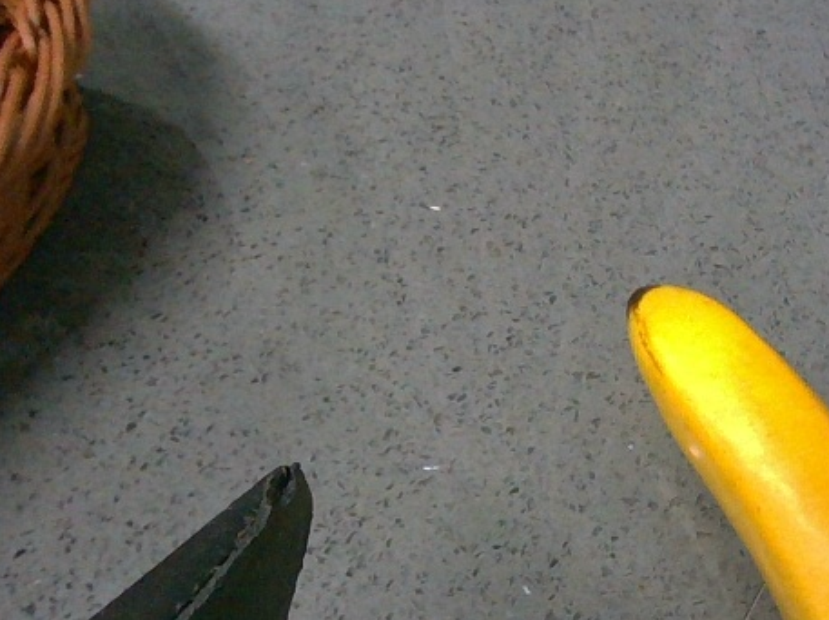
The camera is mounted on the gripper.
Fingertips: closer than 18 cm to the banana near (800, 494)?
yes
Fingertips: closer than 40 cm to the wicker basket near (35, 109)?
yes
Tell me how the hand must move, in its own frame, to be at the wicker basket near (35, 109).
left by 13.9 cm / up by 2.2 cm / forward by 11.8 cm
